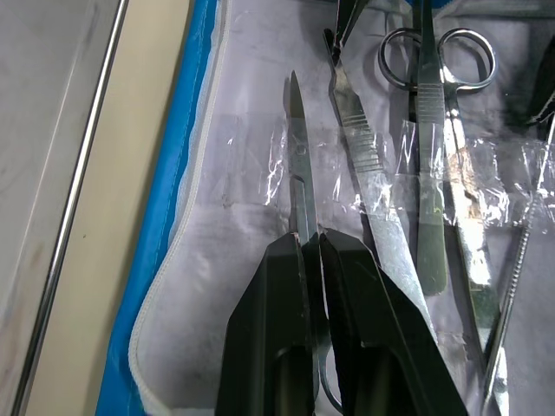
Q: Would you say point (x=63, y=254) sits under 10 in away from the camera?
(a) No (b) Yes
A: b
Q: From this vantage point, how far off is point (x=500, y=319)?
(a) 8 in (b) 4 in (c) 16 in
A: b
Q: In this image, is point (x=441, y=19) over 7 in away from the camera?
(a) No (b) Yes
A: a
